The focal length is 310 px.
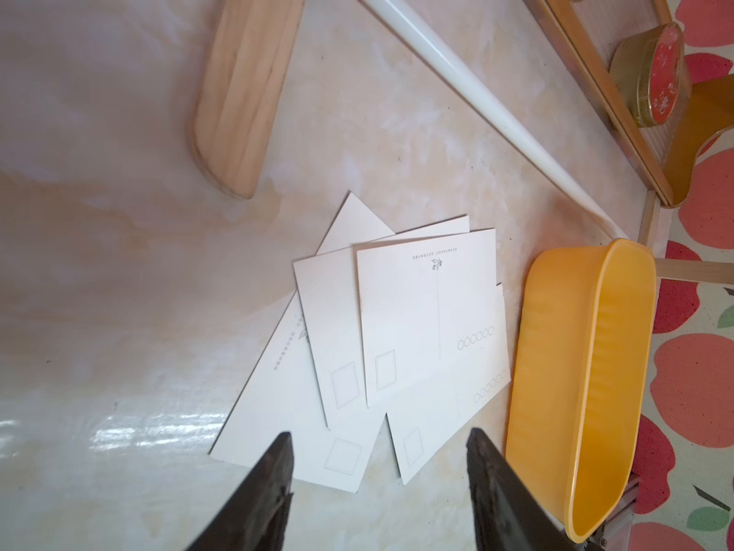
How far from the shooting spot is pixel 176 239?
132 mm

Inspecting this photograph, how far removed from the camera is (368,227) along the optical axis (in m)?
0.184

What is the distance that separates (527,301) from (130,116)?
0.297 metres

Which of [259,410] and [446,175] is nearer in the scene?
[259,410]

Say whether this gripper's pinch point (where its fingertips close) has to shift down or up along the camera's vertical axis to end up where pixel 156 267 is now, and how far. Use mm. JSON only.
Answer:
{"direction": "up", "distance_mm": 52}

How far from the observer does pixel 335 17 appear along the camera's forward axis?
0.526 feet

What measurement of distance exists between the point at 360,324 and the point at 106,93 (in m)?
0.148

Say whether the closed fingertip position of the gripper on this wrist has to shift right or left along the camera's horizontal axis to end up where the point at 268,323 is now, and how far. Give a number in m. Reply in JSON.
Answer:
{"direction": "left", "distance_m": 0.053}

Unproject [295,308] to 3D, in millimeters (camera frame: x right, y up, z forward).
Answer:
(-37, -16, 164)

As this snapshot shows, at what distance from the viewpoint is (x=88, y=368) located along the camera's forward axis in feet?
0.399

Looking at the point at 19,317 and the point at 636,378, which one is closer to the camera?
the point at 19,317

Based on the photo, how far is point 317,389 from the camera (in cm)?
17.6

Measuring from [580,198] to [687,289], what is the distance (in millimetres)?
513

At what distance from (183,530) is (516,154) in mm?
320

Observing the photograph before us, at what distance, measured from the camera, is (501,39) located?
0.773 ft

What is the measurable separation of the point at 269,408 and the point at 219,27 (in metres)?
0.162

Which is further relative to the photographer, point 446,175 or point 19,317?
point 446,175

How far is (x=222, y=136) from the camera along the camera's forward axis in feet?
0.422

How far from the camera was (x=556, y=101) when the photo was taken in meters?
0.290

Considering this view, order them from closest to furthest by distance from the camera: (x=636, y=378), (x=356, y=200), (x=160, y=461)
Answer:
(x=160, y=461), (x=356, y=200), (x=636, y=378)

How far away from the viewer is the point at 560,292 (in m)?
0.250

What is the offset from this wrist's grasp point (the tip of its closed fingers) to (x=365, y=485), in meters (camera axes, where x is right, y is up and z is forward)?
(-0.004, -0.079, 0.106)

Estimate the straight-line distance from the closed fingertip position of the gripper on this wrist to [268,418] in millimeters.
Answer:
87

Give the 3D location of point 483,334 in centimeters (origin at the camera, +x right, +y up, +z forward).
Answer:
(9.9, -4.7, 25.8)

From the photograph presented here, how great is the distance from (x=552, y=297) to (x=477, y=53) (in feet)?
0.623

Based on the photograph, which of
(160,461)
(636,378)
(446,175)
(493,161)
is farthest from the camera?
(636,378)

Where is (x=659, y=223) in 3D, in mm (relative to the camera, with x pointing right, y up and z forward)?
(516, 86, 523)
